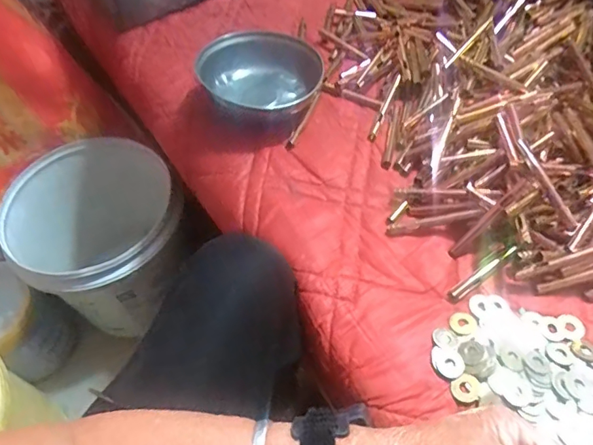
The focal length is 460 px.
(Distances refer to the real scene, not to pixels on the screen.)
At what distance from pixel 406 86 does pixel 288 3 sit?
0.26 metres

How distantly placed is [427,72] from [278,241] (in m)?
0.27

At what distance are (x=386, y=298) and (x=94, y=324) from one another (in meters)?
0.64

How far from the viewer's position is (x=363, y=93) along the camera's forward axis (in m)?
0.56

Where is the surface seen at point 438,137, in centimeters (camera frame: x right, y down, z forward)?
(14.5, -8.7, 47.6)

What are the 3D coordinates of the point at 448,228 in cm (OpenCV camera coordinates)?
(14.5, 0.5, 44.5)

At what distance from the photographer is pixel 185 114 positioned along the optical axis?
563 mm

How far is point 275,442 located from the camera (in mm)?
278

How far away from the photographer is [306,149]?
505mm

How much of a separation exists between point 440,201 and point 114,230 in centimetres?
82.4

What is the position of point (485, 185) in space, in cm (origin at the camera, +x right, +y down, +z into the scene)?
(18.1, -3.6, 44.6)

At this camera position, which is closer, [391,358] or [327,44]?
[391,358]

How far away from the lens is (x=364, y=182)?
485mm

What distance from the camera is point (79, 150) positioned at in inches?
31.66

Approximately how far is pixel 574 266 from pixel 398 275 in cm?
14.8

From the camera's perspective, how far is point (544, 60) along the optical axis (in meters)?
0.51

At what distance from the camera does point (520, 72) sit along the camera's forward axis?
1.639 ft

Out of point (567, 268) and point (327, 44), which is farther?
point (327, 44)

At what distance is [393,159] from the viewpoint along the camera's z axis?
49.2cm

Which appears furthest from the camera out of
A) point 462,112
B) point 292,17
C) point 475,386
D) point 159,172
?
point 159,172

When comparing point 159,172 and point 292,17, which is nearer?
point 292,17

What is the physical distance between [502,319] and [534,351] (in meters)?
0.03

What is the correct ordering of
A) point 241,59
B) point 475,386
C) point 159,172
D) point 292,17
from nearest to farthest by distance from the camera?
1. point 475,386
2. point 241,59
3. point 292,17
4. point 159,172
